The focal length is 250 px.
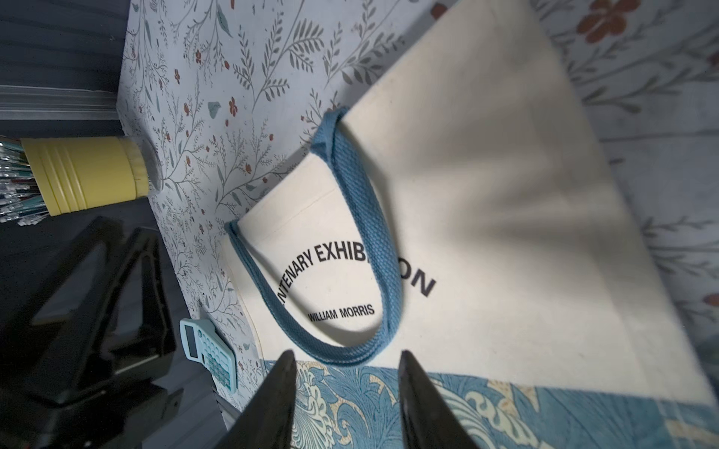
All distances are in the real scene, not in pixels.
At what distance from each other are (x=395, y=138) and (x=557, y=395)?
0.152 meters

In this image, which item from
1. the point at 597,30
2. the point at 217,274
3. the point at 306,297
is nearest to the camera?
the point at 597,30

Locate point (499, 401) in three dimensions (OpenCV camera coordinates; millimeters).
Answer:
(91, 102, 151)

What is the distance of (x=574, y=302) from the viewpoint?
113mm

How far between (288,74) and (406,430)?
21.8 cm

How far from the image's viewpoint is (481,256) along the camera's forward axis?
129 millimetres

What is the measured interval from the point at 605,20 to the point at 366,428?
0.318 m

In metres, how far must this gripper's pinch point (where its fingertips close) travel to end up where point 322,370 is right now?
0.210

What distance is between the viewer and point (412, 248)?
147 mm

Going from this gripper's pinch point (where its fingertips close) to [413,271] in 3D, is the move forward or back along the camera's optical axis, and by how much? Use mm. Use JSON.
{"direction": "forward", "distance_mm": 56}

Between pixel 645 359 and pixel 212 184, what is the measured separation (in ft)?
1.326

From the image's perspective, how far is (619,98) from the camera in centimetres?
9.2

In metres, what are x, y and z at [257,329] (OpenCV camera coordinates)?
(-0.132, 0.147, 0.364)

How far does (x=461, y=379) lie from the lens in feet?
0.533

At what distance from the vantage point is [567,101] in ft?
0.329

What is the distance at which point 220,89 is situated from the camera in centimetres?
27.0

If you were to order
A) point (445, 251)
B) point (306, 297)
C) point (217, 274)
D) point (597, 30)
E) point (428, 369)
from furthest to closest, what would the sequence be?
point (217, 274)
point (306, 297)
point (428, 369)
point (445, 251)
point (597, 30)

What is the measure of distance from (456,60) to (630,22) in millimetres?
56

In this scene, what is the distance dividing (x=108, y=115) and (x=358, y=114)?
753 millimetres

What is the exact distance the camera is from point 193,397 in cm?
66.3

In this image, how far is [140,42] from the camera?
384mm

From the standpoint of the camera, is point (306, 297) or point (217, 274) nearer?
point (306, 297)

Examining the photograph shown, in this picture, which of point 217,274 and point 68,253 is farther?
point 217,274

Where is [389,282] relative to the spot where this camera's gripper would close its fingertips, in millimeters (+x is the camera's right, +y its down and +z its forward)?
(24, -17, 53)

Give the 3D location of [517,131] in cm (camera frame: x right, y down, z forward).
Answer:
(7.4, -3.6, 10.9)

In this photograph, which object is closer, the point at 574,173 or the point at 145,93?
the point at 574,173

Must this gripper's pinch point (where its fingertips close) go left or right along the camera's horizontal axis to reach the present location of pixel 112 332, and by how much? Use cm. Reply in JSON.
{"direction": "left", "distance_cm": 12.1}
